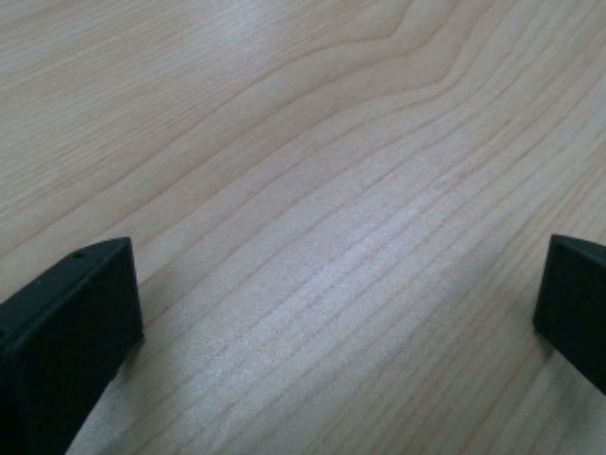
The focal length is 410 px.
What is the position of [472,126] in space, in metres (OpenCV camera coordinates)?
(0.050, -0.030, 0.122)

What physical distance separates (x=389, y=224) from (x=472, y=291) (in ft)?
0.084

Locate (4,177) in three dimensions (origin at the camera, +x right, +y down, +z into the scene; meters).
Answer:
(-0.083, -0.014, 0.112)

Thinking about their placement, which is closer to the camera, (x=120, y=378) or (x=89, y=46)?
(x=120, y=378)

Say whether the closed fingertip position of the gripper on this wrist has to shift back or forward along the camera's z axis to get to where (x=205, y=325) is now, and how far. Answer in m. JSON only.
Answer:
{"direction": "back", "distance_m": 0.019}

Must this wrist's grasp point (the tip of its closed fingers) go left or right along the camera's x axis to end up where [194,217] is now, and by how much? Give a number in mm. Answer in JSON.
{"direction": "left", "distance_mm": 35}

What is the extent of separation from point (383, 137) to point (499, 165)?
3.3 cm

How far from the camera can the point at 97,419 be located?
8.5cm

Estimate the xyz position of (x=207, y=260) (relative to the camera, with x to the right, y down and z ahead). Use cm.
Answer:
(-2.4, 0.8, 10.2)

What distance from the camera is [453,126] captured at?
12.2cm

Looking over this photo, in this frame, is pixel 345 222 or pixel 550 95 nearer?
pixel 345 222

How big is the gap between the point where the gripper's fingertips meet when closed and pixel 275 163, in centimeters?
2.9

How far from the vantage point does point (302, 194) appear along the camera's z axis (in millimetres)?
111

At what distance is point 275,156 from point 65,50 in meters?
0.083

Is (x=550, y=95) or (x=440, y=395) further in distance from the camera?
(x=550, y=95)

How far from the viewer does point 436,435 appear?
0.281ft

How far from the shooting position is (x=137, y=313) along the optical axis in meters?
0.086

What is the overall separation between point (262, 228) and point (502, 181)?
67 mm

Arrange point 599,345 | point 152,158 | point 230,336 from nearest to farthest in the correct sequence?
point 599,345 → point 230,336 → point 152,158

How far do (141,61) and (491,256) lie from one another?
0.395 feet

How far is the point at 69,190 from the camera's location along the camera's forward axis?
110 millimetres

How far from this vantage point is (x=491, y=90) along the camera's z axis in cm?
12.8

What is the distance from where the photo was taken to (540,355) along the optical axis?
0.306 ft

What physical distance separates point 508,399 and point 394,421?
0.026 metres

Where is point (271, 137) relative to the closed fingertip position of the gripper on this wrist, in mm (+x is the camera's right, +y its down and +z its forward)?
(-16, -34, 5)

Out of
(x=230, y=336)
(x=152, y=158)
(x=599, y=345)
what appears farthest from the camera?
(x=152, y=158)

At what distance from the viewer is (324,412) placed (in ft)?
0.285
